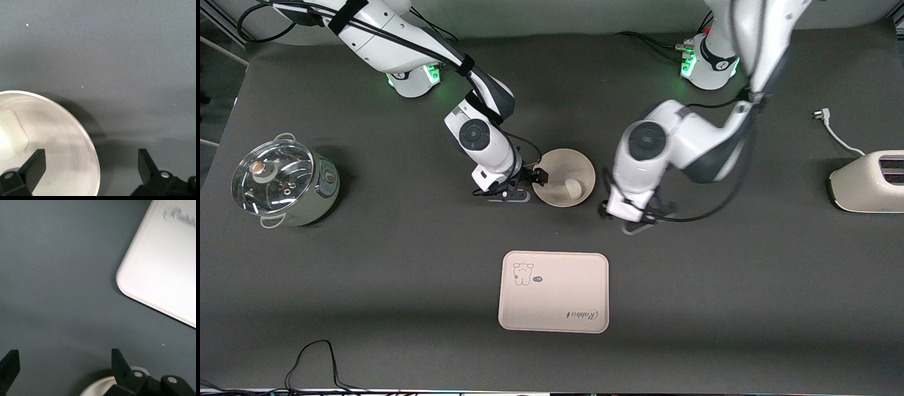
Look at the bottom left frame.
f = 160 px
**image from the wrist: is it up or down to get on the word seen at <184, 218>**
up

**fingertips to the word seen at <184, 218>, forward component along the approach axis only?**
around 14.2 cm

**What lateral offset separates the word seen at <184, 218> from the gripper's fingertips?**
right by 20.9 cm

